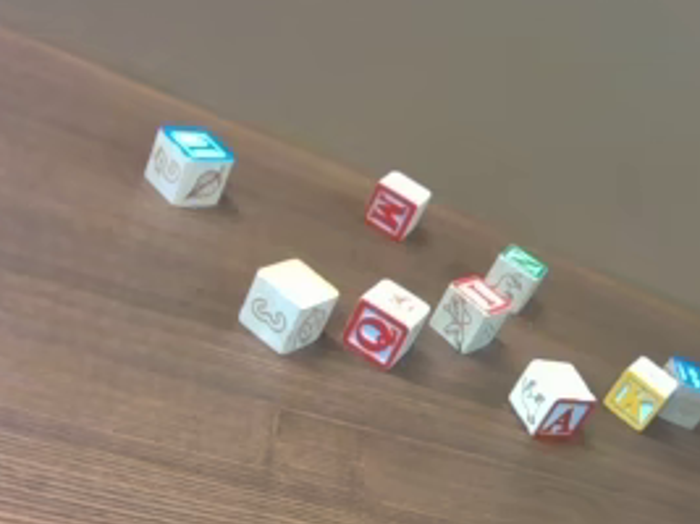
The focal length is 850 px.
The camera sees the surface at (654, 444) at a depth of 47.8 centimeters.
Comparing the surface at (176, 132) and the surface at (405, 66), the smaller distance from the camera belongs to the surface at (176, 132).
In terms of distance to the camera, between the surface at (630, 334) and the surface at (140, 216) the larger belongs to the surface at (630, 334).
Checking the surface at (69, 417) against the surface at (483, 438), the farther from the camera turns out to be the surface at (483, 438).
